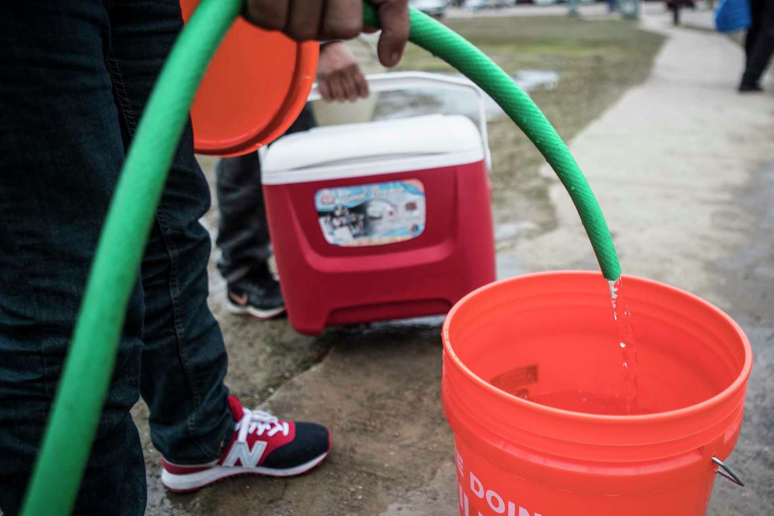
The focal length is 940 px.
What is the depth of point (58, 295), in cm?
116.1
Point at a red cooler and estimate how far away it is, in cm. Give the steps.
Location: (381, 214)
Edge pixels: (286, 300), (483, 119)
Span in the image = sqrt((483 - 286)**2 + (300 - 119)**2) = 268 px
True span ~ 51.3 cm
Depth = focal length * true span / span in the image = 940 * 51.3 / 268 = 179.9 cm
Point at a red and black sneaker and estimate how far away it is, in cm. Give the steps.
Location: (255, 450)
Edge pixels: (161, 475), (328, 431)
Span in the image = sqrt((328 - 161)**2 + (475 - 431)**2) = 173 px
True span ~ 28.9 cm
Depth = focal length * true span / span in the image = 940 * 28.9 / 173 = 157.0 cm
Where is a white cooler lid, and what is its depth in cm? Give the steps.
Location: (372, 148)
Edge pixels: (261, 164), (481, 136)
Span in the image = sqrt((481 - 261)**2 + (164 - 136)**2) = 222 px
True span ~ 41.4 cm
Depth = focal length * true span / span in the image = 940 * 41.4 / 222 = 175.3 cm
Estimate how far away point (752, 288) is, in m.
2.110
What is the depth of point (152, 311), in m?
1.401
